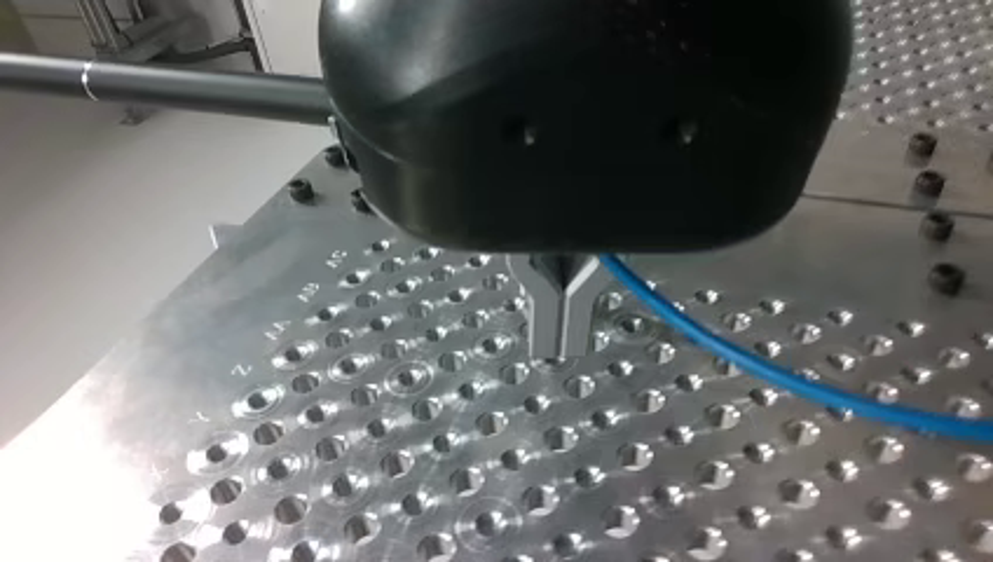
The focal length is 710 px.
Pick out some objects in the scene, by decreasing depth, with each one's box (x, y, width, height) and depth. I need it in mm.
1. black bolt: [323, 145, 24, 24], 320 mm
2. black bolt: [288, 178, 26, 26], 298 mm
3. black bolt: [909, 133, 28, 26], 291 mm
4. black bolt: [913, 171, 33, 28], 269 mm
5. black bolt: [920, 211, 36, 30], 247 mm
6. black bolt: [927, 262, 40, 35], 226 mm

